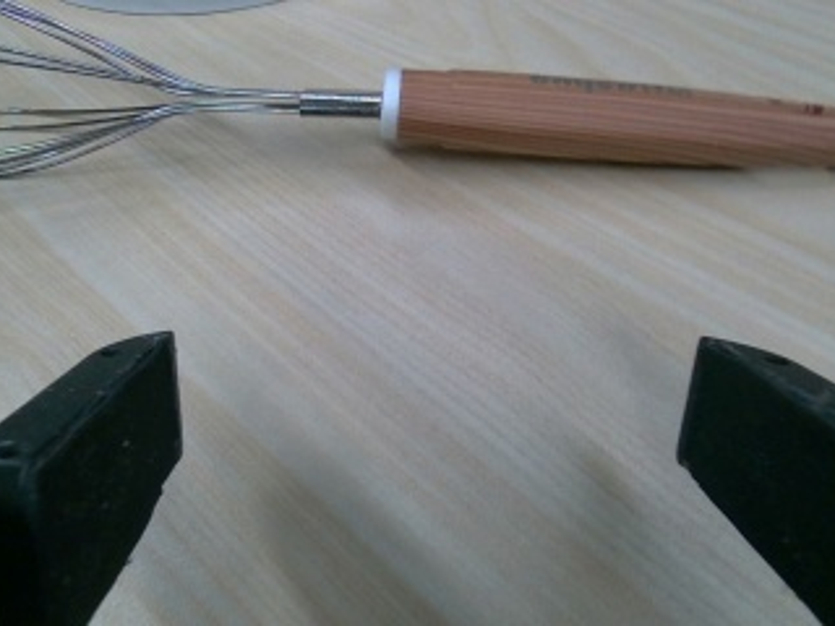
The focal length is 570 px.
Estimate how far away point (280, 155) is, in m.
0.157
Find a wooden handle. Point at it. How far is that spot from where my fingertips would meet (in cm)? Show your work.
Where the fingertips would meet: at (417, 346), depth ≈ 11.2 cm
Wooden handle: at (478, 110), depth ≈ 13.5 cm
Ahead = object depth − fingertip depth = 13.5 − 11.2 = 2.3 cm
Right of the fingertips ≈ 1.7 cm
Down from the fingertips ≈ -5.5 cm
Total distance = √(ahead² + right² + down²) = √(2.3² + 1.7² + (-5.5)²) = 6.2 cm
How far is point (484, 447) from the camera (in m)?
0.117
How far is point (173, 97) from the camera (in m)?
0.170
